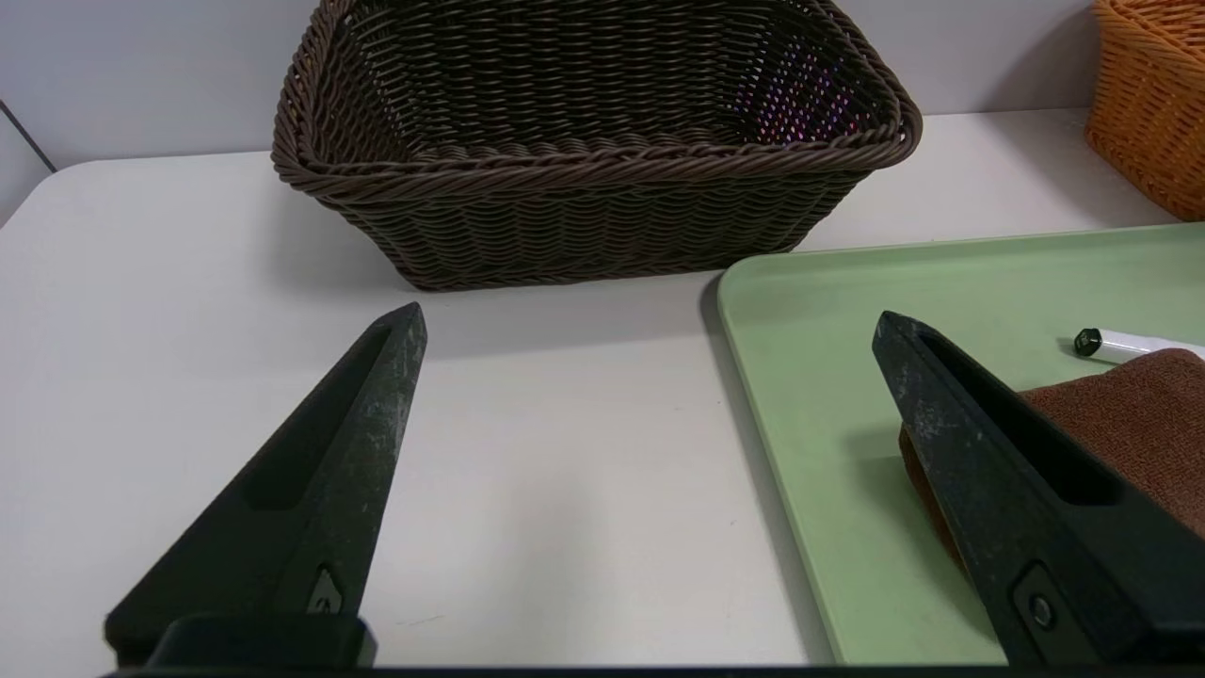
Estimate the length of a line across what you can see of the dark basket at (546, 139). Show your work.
Real size ≈ 28.3 cm
Edge pixels: (274, 145), (915, 145)
Size in the image = 915 − 274 = 641 px
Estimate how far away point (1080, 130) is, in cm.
47.3
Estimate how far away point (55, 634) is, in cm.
22.7
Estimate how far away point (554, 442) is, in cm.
28.3
